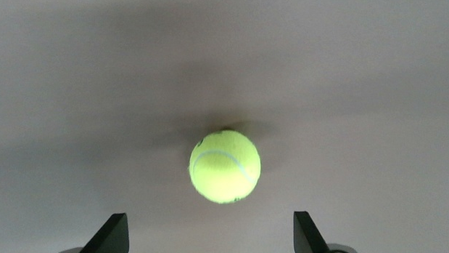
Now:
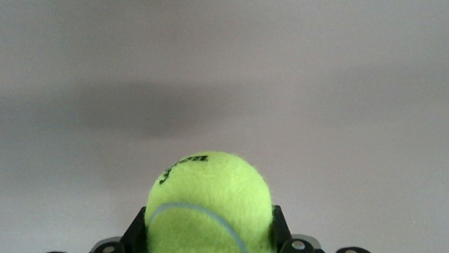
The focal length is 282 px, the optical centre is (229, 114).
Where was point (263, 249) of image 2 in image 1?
moved
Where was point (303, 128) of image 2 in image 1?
[309, 103]
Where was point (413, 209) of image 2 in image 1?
out of view
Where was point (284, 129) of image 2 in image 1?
[288, 106]
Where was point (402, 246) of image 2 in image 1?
[440, 244]
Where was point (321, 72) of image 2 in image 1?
[324, 33]
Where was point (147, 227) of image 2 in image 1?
on the gripper
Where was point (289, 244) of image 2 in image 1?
on the gripper
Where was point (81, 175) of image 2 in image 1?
[65, 174]
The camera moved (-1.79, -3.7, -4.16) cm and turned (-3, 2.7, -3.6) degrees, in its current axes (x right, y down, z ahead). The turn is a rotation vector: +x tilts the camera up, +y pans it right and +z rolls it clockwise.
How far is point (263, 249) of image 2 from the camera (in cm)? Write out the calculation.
Same point in image 1: it moved, so can't triangulate
Depth: about 13.0 cm
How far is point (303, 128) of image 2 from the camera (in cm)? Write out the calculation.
Same point in image 1: (309, 103)
Lens distortion: small
Without the rotation = (309, 103) rotated by (3, -2.7, 3.6) degrees = (296, 93)
Disparity in y = 93 - 128 = -35 px
Pixels from centre = 93 - 114 = -21 px
Depth = (focal length * move down - pixels from centre * move ahead) / disparity = (282 * (-3.7) - (-21) * (-4.16)) / (-35) = (-1043.4 - 87.36) / (-35) = -1130.76 / (-35) = 32.3 cm
